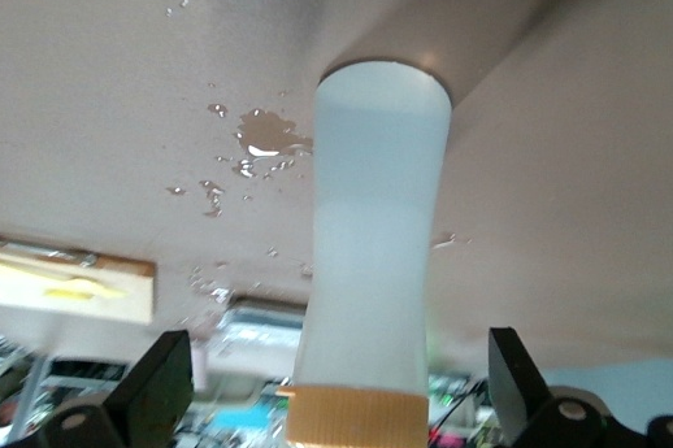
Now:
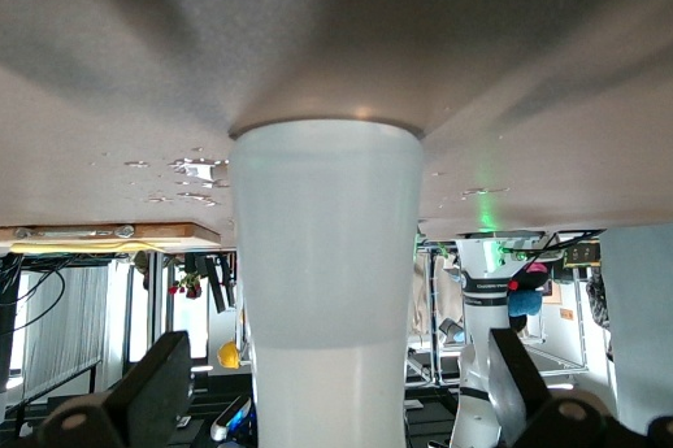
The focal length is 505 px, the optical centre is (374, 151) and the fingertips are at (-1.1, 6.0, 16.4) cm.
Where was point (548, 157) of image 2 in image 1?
[522, 175]
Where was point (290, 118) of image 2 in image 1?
[380, 57]
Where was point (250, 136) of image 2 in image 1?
[343, 73]
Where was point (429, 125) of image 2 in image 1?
[460, 92]
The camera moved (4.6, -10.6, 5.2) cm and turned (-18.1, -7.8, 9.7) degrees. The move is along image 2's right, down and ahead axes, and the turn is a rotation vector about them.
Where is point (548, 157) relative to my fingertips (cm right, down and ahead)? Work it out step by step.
Match in image 1: (522, 175)
Lens distortion: small
Corrected for the turn = (522, 175) rotated by (18.1, 7.8, -9.7) degrees = (597, -25)
Disparity in y = -25 - 157 = -182 px
Pixels from centre = -25 - 151 = -176 px
Depth = (focal length × move down - pixels from centre × move ahead) / disparity = (505 × (-10.6) - (-176) × 5.2) / (-182) = (-5353 - (-915.2)) / (-182) = -4437.8 / (-182) = 24.4 cm
Right of the camera = (x - centre x) × depth / focal length = (548 - 374) × 24.4 / 505 = 8.4 cm
Down from the camera = (y - centre y) × depth / focal length = (157 - 151) × 24.4 / 505 = 0.3 cm
From the fingertips = (right, down, depth) - fingertips = (8.4, 0.3, 24.4) - (-1.1, 6.0, 16.4) = (9.5, -5.7, 8.0) cm
Between the fingers? no
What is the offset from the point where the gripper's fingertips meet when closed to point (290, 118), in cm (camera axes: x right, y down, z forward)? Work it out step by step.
Match in image 1: (380, 57)
Lens distortion: small
Corrected for the turn = (380, 57) rotated by (18.1, 7.8, -9.7) degrees = (422, -132)
Disparity in y = -132 - 118 = -250 px
Pixels from centre = -132 - 151 = -283 px
Depth = (focal length × move down - pixels from centre × move ahead) / disparity = (505 × (-10.6) - (-283) × 5.2) / (-250) = (-5353 - (-1471.6)) / (-250) = -3881.4 / (-250) = 15.5 cm
Right of the camera = (x - centre x) × depth / focal length = (290 - 374) × 15.5 / 505 = -2.6 cm
Down from the camera = (y - centre y) × depth / focal length = (118 - 151) × 15.5 / 505 = -1.0 cm
From the fingertips = (right, down, depth) - fingertips = (-2.6, -1.0, 15.5) - (-1.1, 6.0, 16.4) = (-1.5, -7.0, -0.9) cm
Between the fingers? no
